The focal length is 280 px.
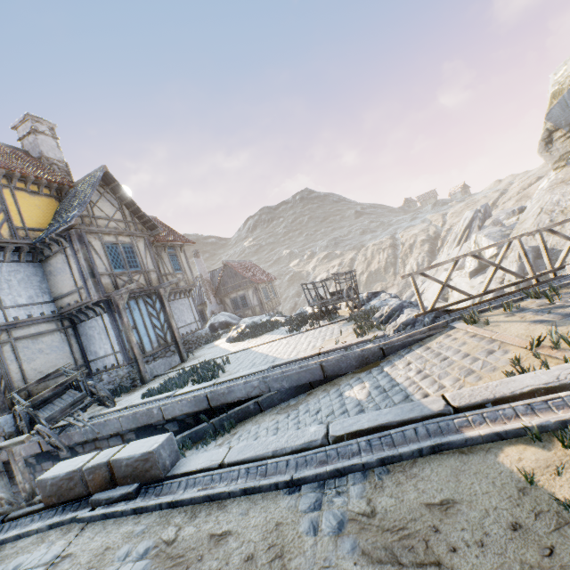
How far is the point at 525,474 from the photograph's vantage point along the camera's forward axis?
217 centimetres

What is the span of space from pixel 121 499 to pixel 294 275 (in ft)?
217

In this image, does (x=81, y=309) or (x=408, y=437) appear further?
(x=81, y=309)

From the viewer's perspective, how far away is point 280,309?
190 feet

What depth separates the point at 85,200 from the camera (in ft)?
38.9

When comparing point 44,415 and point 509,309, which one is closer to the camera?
point 509,309

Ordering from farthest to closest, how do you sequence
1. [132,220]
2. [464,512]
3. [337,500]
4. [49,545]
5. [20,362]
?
[132,220]
[20,362]
[49,545]
[337,500]
[464,512]

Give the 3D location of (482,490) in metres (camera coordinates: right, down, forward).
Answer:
(1.55, 1.62, 2.24)

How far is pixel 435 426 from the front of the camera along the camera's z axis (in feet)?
10.1

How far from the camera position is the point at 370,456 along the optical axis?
2916mm

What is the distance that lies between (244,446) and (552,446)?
3.27m

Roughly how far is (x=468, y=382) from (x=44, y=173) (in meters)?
17.8

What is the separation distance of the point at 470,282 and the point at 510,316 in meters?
29.3

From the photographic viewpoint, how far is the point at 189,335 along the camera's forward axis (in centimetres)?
1830

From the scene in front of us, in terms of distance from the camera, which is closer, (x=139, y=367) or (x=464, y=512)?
(x=464, y=512)

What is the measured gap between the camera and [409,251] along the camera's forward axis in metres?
53.0

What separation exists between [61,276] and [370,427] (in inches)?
537

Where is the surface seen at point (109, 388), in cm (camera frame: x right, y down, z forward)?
(-737, 435, 1195)

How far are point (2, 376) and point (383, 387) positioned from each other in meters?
12.6

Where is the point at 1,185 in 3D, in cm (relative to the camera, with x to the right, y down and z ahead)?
(-1113, -390, 1118)

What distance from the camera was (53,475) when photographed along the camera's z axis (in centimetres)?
407

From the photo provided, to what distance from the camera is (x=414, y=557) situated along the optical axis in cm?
193

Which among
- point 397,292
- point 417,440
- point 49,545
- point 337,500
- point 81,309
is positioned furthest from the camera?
point 397,292
